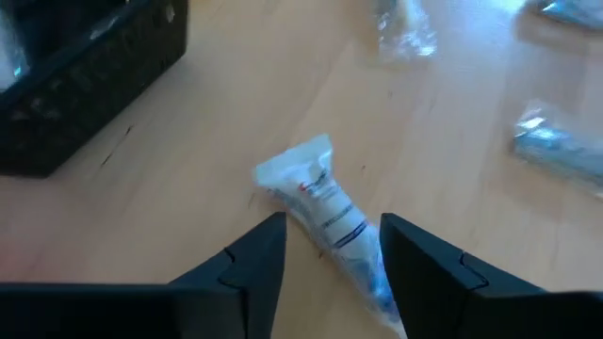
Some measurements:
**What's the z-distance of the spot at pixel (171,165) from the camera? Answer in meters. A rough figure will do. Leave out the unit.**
0.14

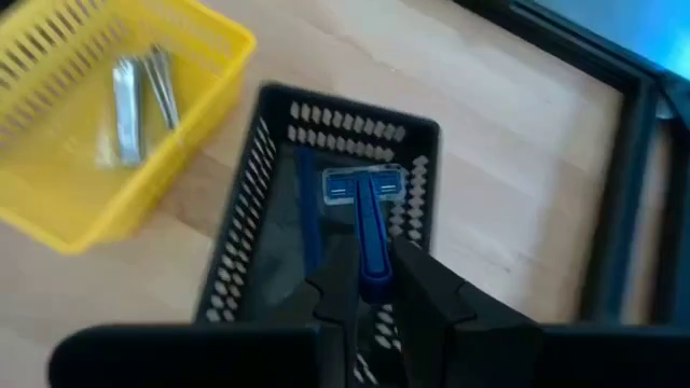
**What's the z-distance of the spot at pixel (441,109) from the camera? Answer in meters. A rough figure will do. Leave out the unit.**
0.28

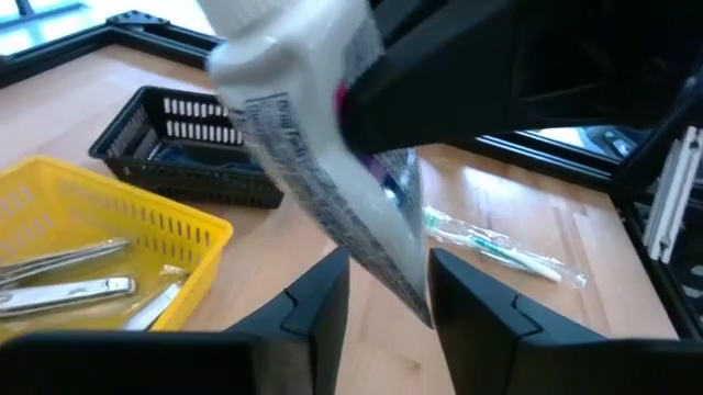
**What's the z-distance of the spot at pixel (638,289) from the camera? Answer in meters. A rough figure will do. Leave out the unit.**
0.35

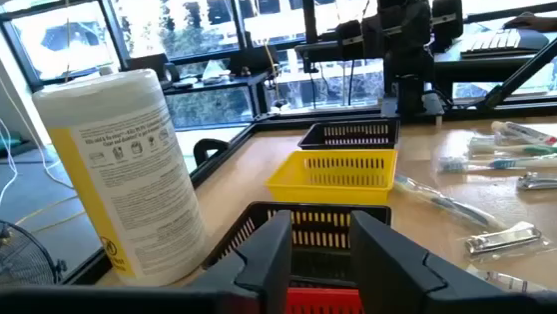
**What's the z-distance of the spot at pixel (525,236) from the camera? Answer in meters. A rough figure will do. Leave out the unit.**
0.31

